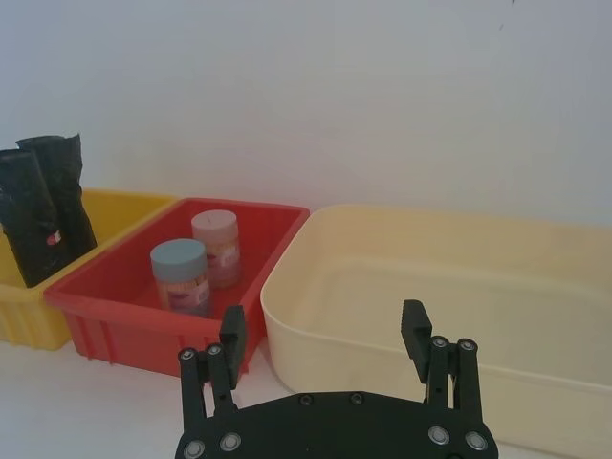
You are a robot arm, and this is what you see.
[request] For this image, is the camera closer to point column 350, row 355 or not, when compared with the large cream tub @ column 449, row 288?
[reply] yes
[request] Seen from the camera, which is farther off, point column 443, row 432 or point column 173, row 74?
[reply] point column 173, row 74
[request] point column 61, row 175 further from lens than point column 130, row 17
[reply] no
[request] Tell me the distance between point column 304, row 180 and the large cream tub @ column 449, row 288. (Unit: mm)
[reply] 248 mm
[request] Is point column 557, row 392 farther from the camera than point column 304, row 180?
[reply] no
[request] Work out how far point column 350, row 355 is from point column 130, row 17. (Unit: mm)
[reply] 527 mm
